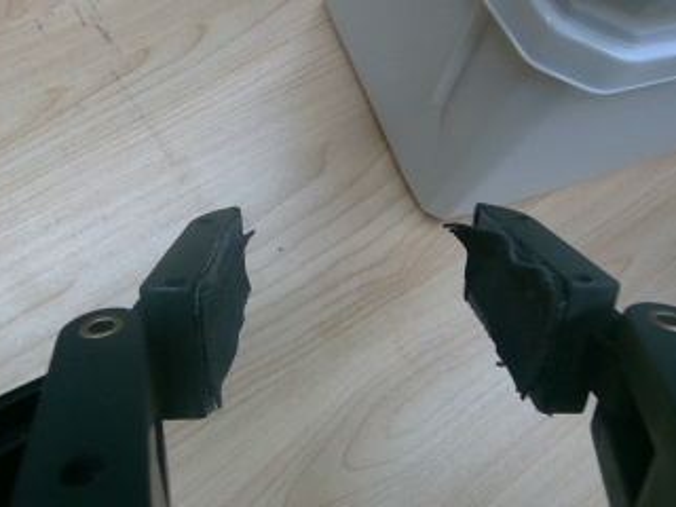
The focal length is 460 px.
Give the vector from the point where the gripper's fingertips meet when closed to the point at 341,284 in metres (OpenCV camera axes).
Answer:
(-0.001, 0.020, 0.118)

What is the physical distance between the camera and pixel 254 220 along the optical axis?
0.756 feet

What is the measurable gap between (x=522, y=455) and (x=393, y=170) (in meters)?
0.153

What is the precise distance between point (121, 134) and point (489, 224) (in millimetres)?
202

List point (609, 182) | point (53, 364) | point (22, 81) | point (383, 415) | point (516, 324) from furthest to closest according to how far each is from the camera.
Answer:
point (609, 182) > point (22, 81) > point (383, 415) > point (516, 324) > point (53, 364)

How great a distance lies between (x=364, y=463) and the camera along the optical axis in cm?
20.1

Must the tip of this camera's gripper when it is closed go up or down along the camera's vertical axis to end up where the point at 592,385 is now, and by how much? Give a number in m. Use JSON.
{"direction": "down", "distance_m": 0.027}

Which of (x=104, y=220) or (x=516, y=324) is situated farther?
(x=104, y=220)

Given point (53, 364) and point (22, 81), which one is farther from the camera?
point (22, 81)

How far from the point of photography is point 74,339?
0.071 meters

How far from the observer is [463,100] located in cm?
16.6

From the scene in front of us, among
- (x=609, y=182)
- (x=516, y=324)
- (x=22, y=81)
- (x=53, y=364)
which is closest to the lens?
(x=53, y=364)

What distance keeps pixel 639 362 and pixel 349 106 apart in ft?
0.722

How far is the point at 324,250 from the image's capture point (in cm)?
23.0

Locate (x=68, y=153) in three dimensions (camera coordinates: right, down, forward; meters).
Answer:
(-0.136, -0.051, 0.228)

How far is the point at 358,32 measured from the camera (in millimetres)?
238

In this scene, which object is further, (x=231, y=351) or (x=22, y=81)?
(x=22, y=81)

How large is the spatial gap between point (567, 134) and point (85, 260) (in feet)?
0.694

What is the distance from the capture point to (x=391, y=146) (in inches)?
9.56

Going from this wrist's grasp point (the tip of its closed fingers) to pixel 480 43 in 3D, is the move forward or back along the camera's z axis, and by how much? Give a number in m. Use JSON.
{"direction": "forward", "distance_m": 0.038}

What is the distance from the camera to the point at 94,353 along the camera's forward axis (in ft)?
0.224

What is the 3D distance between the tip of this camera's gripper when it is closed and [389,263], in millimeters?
127

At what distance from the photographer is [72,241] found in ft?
0.702

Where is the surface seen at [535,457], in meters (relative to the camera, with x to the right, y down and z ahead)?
(0.090, 0.093, 0.210)

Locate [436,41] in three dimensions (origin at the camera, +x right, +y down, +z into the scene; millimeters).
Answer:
(37, -80, 172)

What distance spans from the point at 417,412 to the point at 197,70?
0.214 m

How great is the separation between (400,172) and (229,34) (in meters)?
0.128
